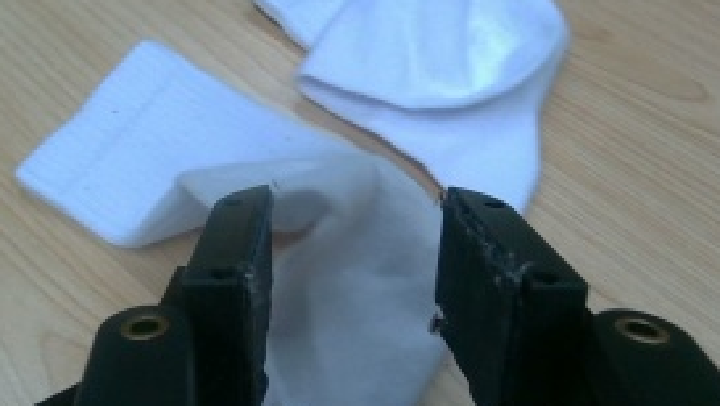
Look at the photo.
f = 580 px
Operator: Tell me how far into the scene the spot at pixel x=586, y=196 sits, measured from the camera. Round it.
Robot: 20 centimeters
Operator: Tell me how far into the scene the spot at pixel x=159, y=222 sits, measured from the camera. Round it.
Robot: 17 centimeters
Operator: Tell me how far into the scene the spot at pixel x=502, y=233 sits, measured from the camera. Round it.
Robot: 9 centimeters
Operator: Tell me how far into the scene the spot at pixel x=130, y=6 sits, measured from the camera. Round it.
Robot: 23 centimeters
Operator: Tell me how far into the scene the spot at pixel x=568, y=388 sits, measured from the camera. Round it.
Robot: 8 centimeters
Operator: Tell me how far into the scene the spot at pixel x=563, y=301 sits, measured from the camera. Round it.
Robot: 7 centimeters
